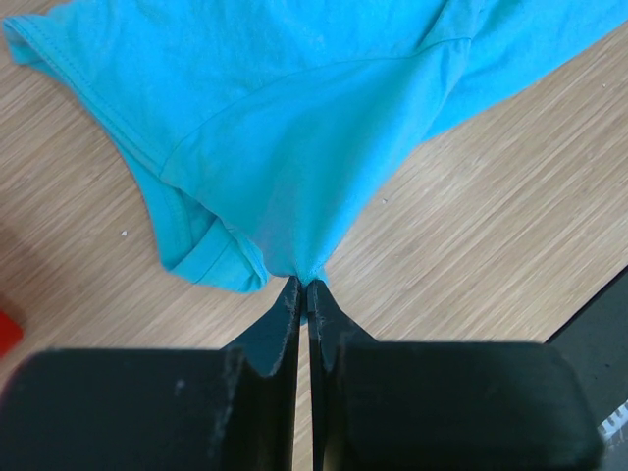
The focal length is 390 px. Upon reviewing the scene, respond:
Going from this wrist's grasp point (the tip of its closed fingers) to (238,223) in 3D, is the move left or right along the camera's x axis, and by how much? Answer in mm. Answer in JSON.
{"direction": "left", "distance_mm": 44}

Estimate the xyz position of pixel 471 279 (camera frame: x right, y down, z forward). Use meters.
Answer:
(0.128, 0.034, 0.313)

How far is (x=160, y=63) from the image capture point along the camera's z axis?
0.773 ft

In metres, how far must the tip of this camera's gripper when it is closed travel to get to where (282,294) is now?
0.03

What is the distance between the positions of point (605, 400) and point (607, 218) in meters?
0.17

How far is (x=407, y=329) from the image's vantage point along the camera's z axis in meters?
0.31

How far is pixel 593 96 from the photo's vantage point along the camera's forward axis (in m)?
0.31

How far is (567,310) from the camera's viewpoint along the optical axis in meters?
0.34

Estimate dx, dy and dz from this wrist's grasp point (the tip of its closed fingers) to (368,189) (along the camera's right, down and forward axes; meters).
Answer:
(0.032, -0.043, 0.055)

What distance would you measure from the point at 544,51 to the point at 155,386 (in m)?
0.35

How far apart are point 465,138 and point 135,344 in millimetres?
284

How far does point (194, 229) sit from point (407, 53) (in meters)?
0.19

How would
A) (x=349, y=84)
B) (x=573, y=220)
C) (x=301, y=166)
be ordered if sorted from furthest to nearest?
(x=573, y=220) → (x=349, y=84) → (x=301, y=166)

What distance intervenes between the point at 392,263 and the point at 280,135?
0.13 metres

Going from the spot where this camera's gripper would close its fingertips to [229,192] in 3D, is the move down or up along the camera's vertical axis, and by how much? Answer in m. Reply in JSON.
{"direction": "up", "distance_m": 0.047}

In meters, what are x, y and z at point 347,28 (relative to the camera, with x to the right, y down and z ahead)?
(0.022, -0.137, 0.251)

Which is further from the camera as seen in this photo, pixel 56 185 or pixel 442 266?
pixel 442 266

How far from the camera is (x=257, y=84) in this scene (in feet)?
0.81

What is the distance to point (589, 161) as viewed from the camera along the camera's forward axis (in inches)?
12.55

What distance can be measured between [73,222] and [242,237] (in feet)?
0.36

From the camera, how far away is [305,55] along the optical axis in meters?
0.25

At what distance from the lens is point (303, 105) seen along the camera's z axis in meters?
0.25

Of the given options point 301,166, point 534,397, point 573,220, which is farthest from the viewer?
point 573,220

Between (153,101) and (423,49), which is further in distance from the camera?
(423,49)

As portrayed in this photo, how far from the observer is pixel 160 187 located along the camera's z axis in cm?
24.9

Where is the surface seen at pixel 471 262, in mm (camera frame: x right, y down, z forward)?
(126, 20, 310)
